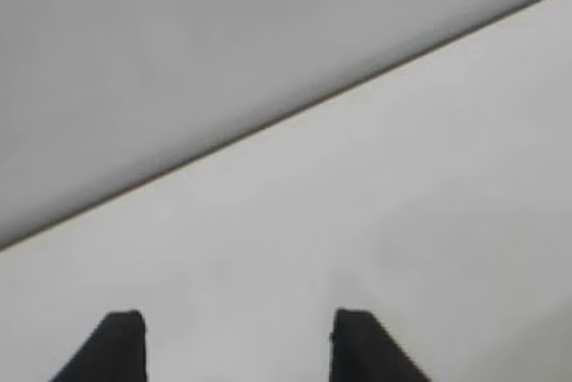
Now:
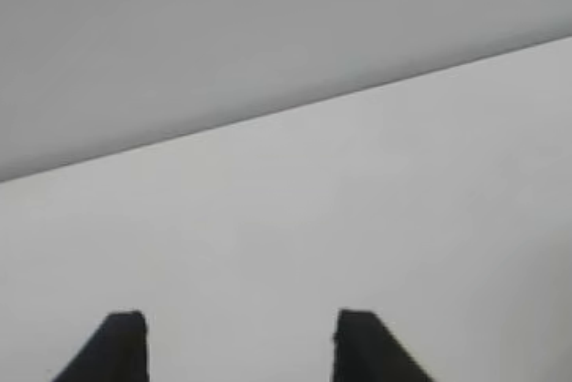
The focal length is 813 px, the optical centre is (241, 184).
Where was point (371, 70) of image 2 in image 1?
[119, 179]
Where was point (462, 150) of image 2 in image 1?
[256, 321]
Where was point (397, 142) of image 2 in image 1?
[169, 322]
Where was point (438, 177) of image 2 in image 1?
[231, 378]
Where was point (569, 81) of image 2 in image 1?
[376, 172]
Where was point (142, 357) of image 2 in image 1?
on the gripper
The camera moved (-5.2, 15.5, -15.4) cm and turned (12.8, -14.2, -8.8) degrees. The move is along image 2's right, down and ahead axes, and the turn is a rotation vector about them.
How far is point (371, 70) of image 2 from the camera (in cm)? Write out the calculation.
Same point in image 1: (119, 179)
Lens distortion: small
Corrected for the turn = (119, 179) rotated by (-12.8, 14.2, 8.8) degrees = (309, 360)
Disparity in y = 360 − 70 = 290 px
Pixels from centre = 360 − 184 = 176 px
Depth = (focal length × move down − pixels from centre × move ahead) ÷ disparity = (813 × 15.5 − 176 × (-15.4)) ÷ 290 = (12601.5 − (-2710.4)) ÷ 290 = 15311.9 ÷ 290 = 52.8 cm
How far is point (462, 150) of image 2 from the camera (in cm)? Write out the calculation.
Same point in image 1: (256, 321)
Lens distortion: small
Corrected for the turn = (256, 321) rotated by (-12.8, 14.2, 8.8) degrees = (432, 544)
Disparity in y = 544 − 150 = 394 px
Pixels from centre = 544 − 184 = 360 px
Depth = (focal length × move down − pixels from centre × move ahead) ÷ disparity = (813 × 15.5 − 360 × (-15.4)) ÷ 394 = (12601.5 − (-5544)) ÷ 394 = 18145.5 ÷ 394 = 46.1 cm
